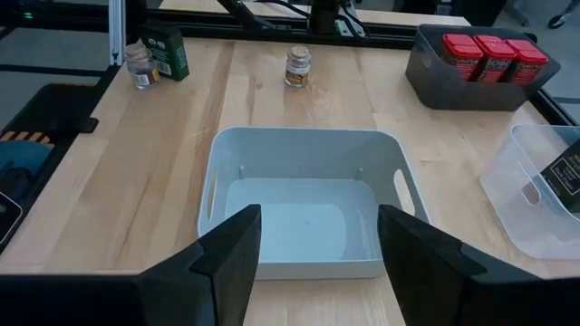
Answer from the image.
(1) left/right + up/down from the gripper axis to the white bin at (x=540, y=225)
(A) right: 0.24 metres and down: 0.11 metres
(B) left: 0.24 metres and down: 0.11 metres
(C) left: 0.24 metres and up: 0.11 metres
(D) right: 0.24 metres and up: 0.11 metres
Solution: A
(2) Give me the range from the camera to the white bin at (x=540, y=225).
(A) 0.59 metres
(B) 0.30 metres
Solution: B
